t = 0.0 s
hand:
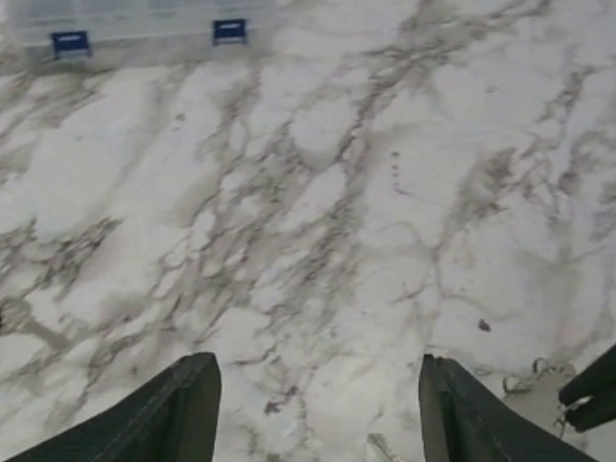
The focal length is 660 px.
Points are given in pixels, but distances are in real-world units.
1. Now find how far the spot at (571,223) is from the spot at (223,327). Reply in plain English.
Straight-line distance, the spot at (223,327) to the spot at (571,223): 0.272 meters.
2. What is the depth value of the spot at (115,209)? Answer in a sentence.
The spot at (115,209) appears at a camera distance of 0.467 meters.
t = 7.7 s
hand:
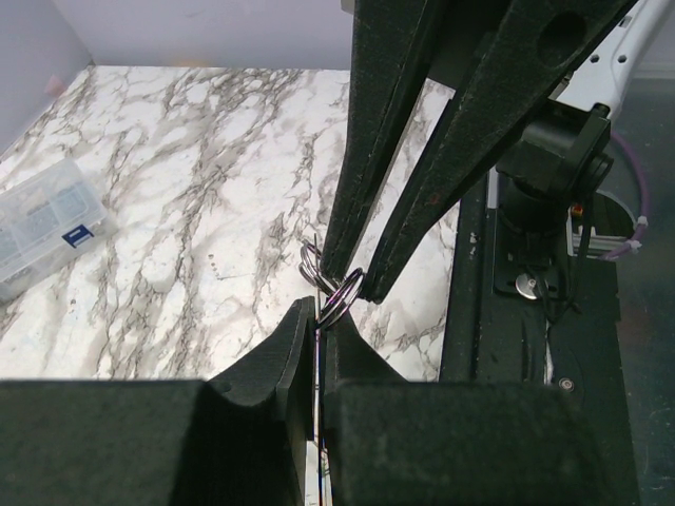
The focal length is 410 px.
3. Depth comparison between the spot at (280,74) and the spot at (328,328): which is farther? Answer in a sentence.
When the spot at (280,74) and the spot at (328,328) are compared by camera distance, the farther is the spot at (280,74).
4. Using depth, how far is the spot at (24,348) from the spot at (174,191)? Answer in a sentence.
The actual distance between the spot at (24,348) and the spot at (174,191) is close to 0.249 meters.
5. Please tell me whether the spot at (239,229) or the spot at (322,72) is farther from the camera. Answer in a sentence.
In this photo, of the spot at (239,229) and the spot at (322,72), the more distant one is the spot at (322,72).
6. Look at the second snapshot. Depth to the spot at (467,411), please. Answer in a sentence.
The image puts the spot at (467,411) at a depth of 0.032 meters.
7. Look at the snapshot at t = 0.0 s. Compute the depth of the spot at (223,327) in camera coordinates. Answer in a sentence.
Seen from the camera, the spot at (223,327) lies at a depth of 0.419 meters.
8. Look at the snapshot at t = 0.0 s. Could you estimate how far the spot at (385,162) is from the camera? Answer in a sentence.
The z-distance from the camera to the spot at (385,162) is 0.512 meters.
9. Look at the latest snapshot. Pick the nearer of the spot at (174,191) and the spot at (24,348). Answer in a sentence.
Comparing the spot at (174,191) and the spot at (24,348), the smaller distance from the camera belongs to the spot at (24,348).
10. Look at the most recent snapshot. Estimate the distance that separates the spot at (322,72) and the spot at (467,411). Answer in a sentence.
The Euclidean distance from the spot at (322,72) to the spot at (467,411) measures 0.703 meters.
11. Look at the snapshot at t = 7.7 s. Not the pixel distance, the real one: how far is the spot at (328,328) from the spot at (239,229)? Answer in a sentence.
The 3D distance between the spot at (328,328) and the spot at (239,229) comes to 0.408 meters.
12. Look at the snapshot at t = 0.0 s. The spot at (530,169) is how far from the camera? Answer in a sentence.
The spot at (530,169) lies at roughly 0.522 meters from the camera.
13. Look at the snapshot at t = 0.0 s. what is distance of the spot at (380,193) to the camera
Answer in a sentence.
The estimated depth of the spot at (380,193) from the camera is 0.495 meters.
